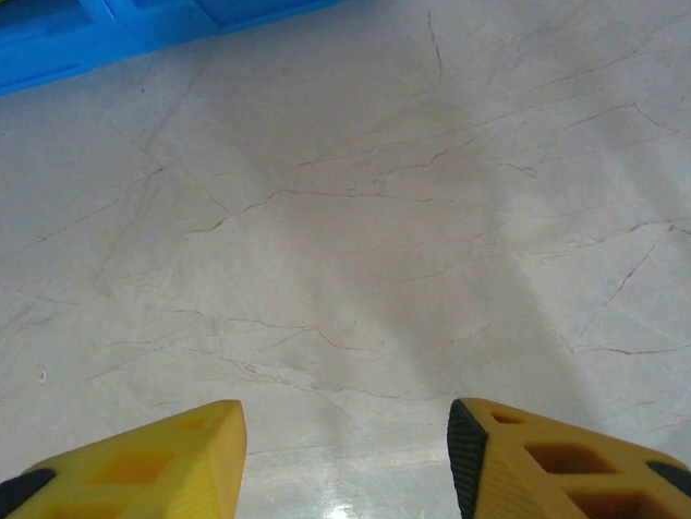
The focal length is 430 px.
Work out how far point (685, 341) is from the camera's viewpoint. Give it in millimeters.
227 mm
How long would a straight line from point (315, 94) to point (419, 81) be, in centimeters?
6 cm
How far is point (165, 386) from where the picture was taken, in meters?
0.27 m
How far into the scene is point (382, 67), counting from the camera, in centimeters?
26 cm
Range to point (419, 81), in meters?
0.25 m
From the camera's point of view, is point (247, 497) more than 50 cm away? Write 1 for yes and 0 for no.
0
